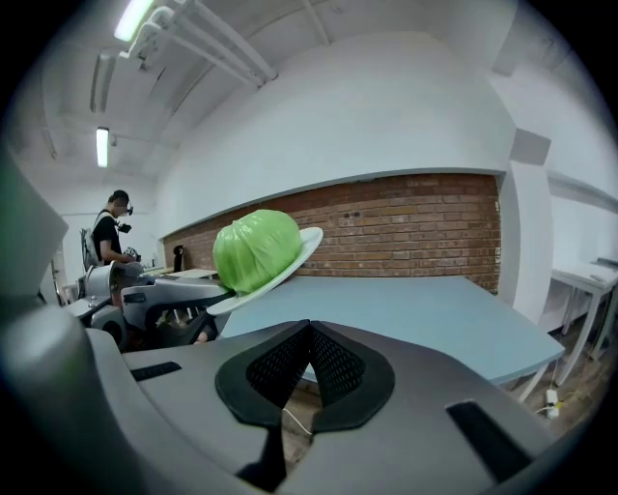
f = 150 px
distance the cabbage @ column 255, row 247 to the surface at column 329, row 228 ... 932 mm
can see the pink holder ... nope
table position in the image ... column 407, row 304
